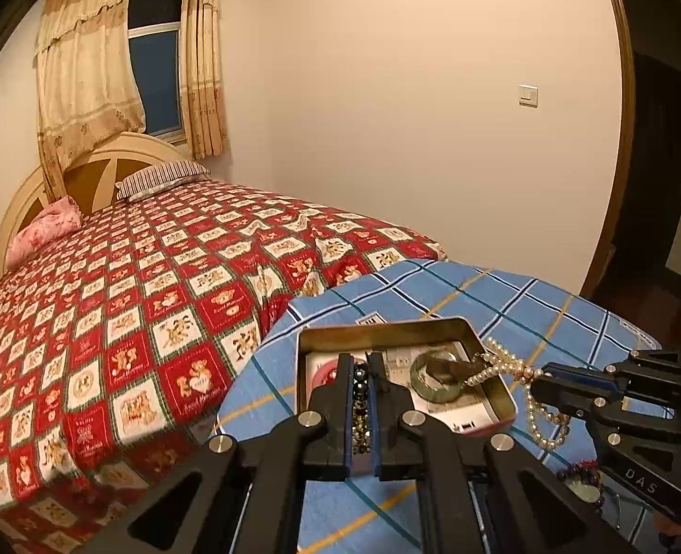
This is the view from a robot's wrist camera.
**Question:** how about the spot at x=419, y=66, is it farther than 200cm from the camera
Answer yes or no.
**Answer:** No

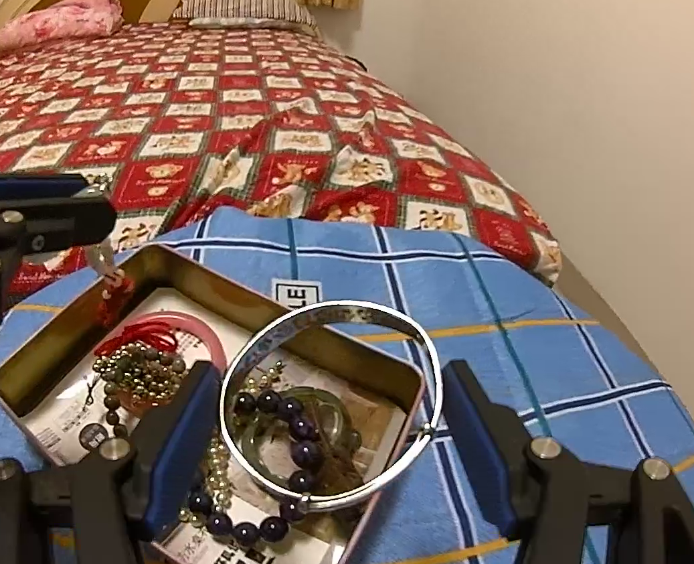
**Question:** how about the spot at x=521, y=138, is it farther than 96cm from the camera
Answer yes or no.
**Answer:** Yes

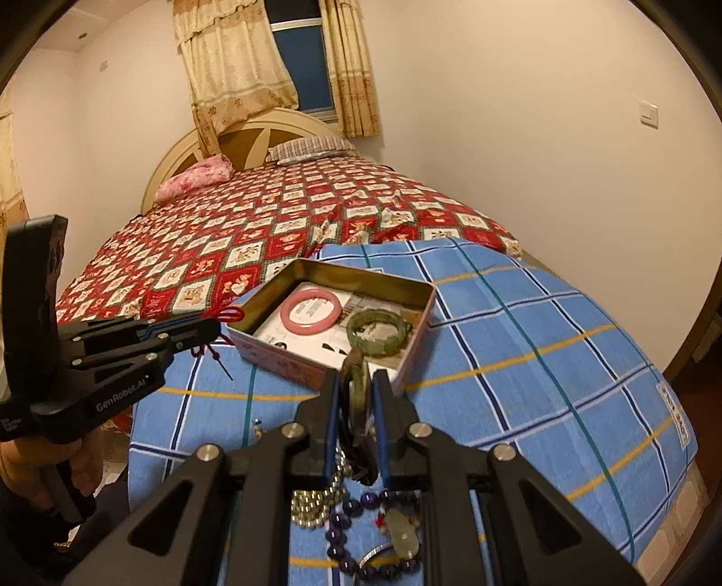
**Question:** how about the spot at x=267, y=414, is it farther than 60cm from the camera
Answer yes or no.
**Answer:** No

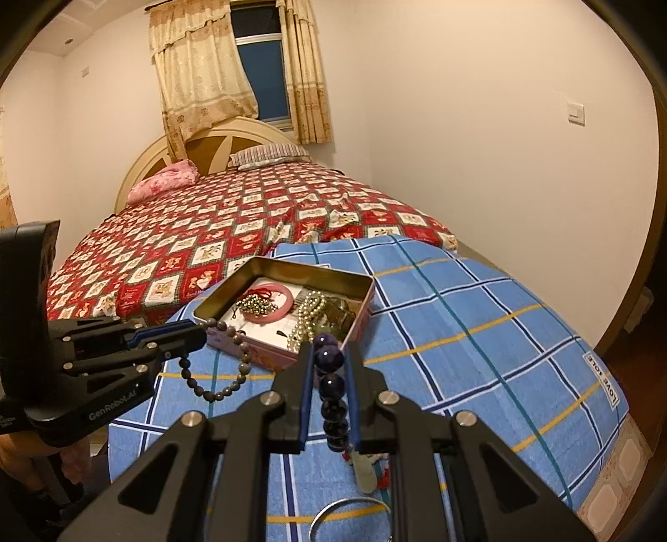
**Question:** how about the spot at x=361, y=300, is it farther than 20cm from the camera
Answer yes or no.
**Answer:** Yes

